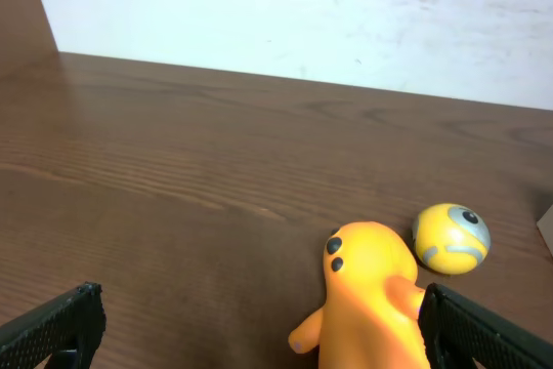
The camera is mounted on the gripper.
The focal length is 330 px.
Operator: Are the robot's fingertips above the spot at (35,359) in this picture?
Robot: Yes.
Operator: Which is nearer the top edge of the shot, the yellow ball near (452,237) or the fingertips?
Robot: The yellow ball near (452,237) is closer to the top edge than the fingertips.
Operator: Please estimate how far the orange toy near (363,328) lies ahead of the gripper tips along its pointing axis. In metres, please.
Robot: I'd say 0.062 metres.
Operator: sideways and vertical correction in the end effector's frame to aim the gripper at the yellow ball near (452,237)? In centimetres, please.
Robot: Move 14.9 centimetres right and 7.5 centimetres down.
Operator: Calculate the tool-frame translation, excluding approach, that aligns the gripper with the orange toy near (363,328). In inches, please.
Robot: You'd move 2.4 inches right and 3.3 inches down.
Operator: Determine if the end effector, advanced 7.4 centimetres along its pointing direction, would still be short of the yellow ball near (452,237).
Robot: Yes
